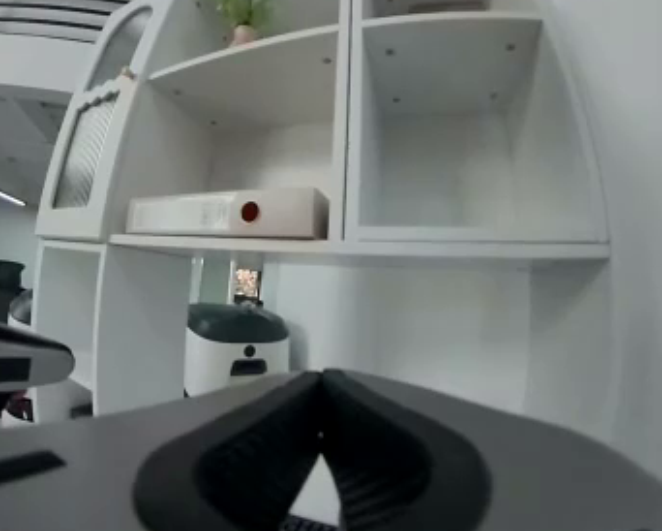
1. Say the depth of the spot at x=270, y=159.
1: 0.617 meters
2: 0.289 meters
1
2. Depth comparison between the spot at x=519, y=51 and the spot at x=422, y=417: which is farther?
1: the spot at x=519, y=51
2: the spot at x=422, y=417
1
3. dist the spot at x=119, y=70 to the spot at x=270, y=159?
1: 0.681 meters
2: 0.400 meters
2
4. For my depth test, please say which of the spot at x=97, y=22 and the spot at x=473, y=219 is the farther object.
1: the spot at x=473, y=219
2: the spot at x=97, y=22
2
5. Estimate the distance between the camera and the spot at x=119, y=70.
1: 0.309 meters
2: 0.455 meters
2
